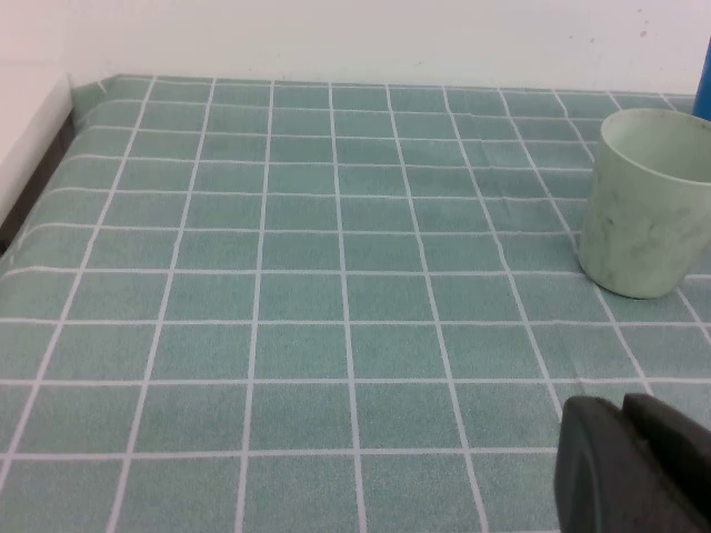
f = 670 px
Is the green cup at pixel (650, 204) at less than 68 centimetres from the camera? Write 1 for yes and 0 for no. 1
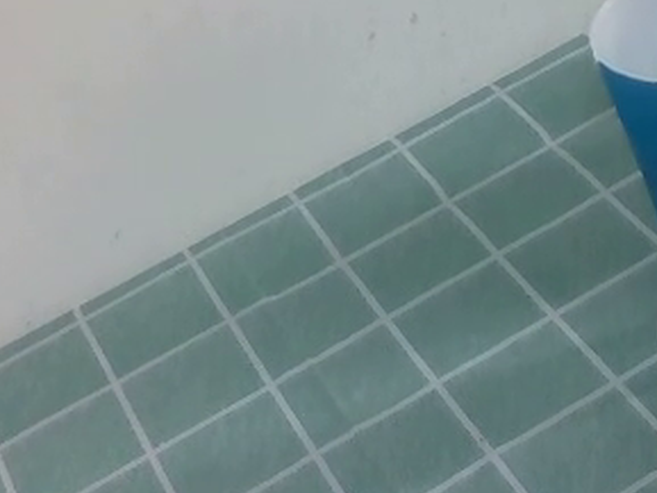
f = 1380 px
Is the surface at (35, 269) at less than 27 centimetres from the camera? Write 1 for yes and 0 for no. 0
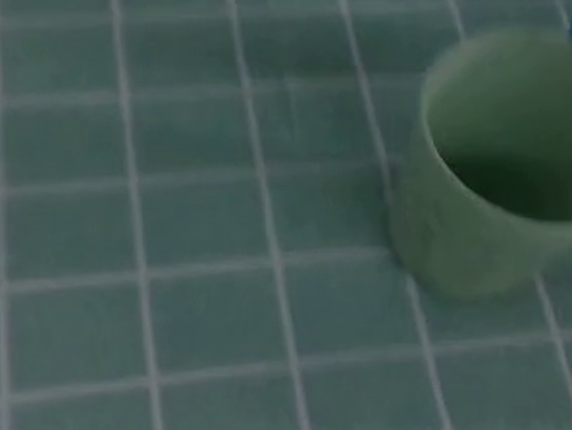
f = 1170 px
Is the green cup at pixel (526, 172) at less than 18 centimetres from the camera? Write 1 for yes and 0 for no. 0
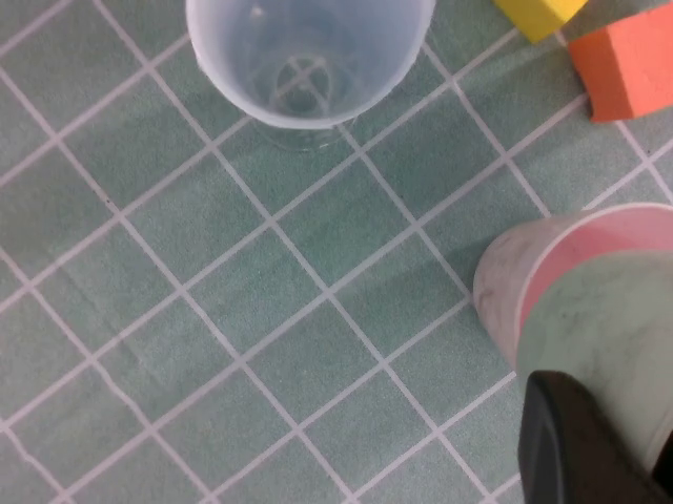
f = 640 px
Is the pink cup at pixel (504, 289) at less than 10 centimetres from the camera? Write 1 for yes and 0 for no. 0
